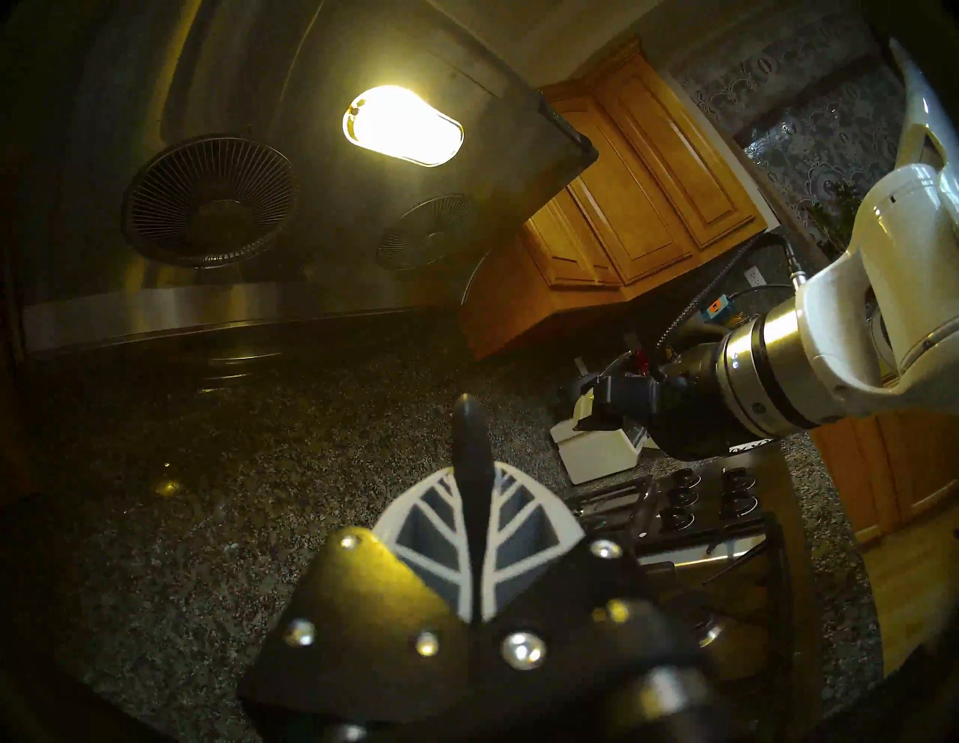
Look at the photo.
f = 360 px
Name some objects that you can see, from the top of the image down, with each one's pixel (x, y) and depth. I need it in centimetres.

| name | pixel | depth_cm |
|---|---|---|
| wooden cabinet | [701, 186] | 139.9 |
| wooden cabinet | [638, 228] | 146.9 |
| white box | [586, 456] | 103.5 |

